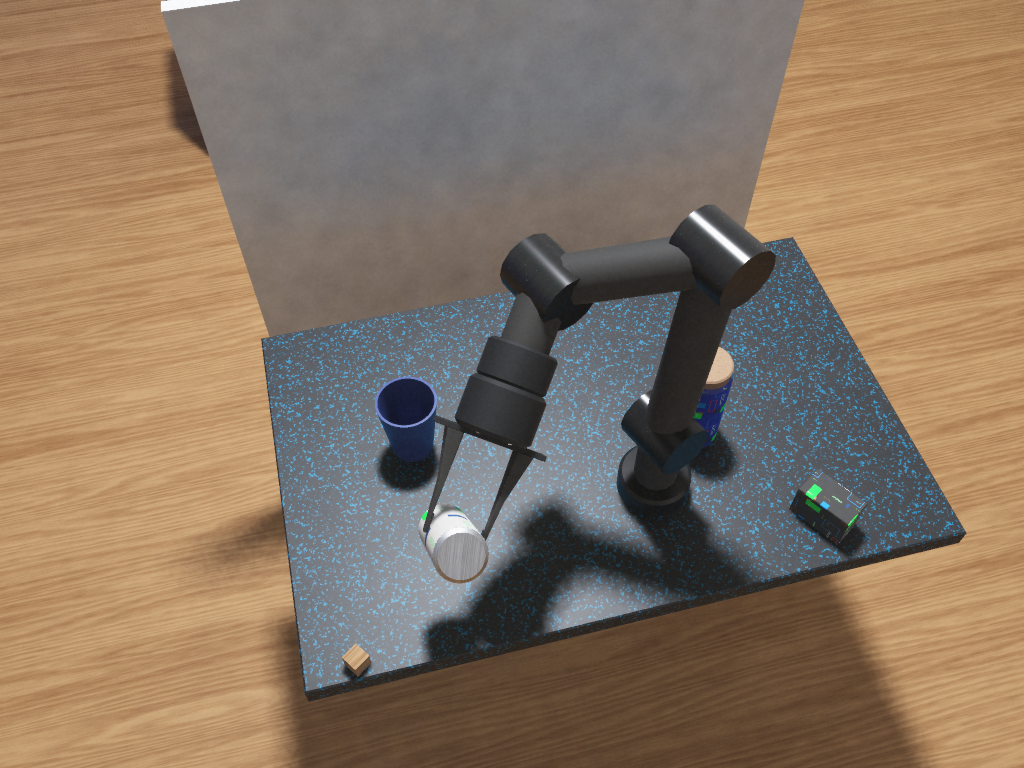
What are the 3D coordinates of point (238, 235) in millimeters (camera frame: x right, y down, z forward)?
(-396, -215, 1397)

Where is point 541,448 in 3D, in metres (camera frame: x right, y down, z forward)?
(0.038, 0.083, 1.243)

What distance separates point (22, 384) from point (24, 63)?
1.22m

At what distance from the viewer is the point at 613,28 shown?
1273 mm

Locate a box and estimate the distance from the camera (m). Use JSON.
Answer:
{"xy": [827, 506], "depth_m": 1.133}

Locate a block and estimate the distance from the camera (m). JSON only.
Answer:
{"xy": [356, 660], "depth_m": 1.058}

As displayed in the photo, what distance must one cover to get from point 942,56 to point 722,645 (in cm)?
199.1

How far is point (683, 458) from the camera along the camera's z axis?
3.599 feet

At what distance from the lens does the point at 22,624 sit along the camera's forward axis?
1822 millimetres

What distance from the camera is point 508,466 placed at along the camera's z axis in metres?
0.97

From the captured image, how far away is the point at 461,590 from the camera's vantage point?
112.8 centimetres

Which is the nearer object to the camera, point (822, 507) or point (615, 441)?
point (822, 507)

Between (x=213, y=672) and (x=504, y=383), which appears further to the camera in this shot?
(x=213, y=672)

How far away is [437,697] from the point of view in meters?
1.74

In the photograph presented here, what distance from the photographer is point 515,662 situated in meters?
1.77

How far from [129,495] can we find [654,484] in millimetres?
1271

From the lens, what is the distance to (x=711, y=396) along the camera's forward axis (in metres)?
1.14

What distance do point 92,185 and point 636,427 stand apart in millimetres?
1986

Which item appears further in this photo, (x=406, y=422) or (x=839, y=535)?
(x=406, y=422)
